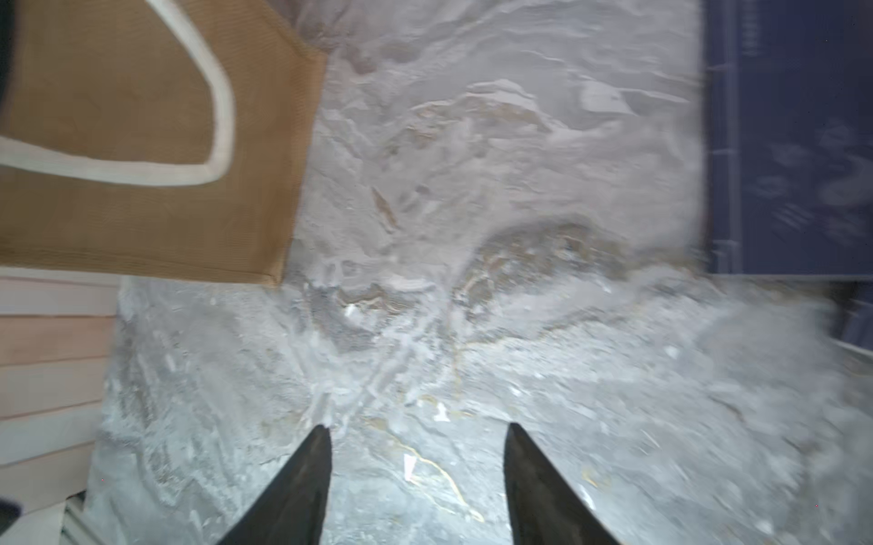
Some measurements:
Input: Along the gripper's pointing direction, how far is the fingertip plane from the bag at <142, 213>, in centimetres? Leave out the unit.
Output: 16
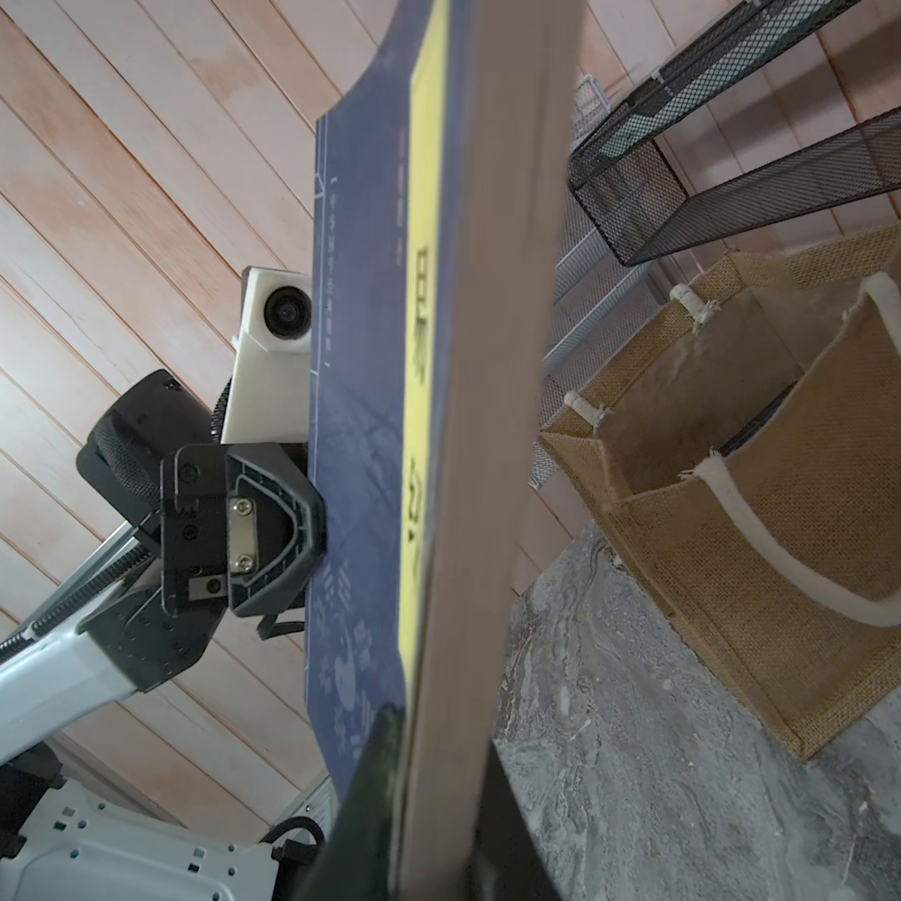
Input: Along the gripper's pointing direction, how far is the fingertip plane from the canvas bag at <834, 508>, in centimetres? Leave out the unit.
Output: 22
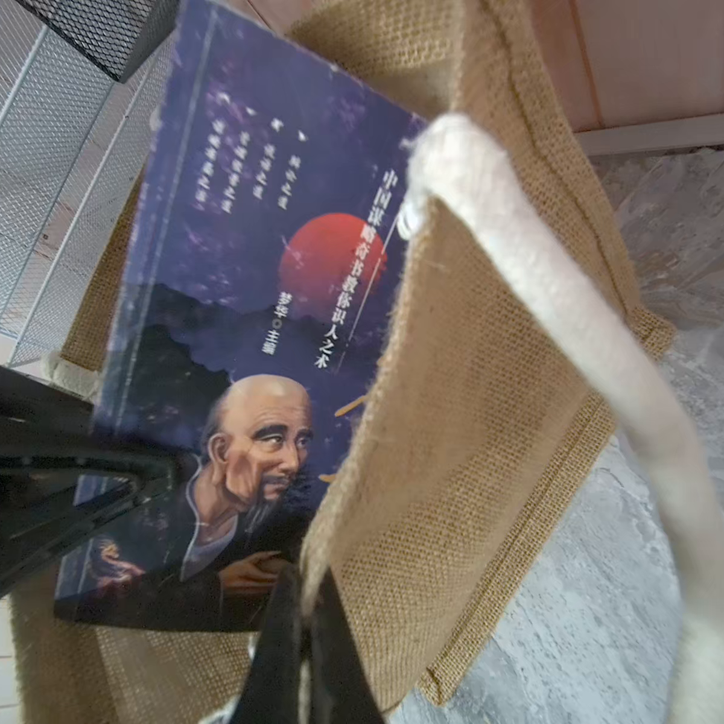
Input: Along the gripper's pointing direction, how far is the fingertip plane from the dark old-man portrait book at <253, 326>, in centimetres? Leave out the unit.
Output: 6
